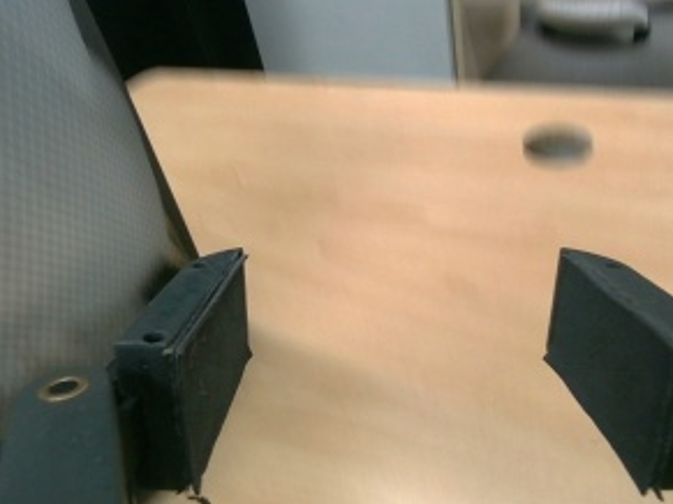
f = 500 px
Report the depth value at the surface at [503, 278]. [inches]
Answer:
11.5 inches.
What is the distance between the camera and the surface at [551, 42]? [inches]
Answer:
71.6 inches.
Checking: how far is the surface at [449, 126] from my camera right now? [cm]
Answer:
42.9 centimetres.
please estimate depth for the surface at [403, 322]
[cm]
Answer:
28.7 centimetres.
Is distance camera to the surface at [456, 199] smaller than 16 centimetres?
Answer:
No.
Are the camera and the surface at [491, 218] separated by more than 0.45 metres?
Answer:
No.
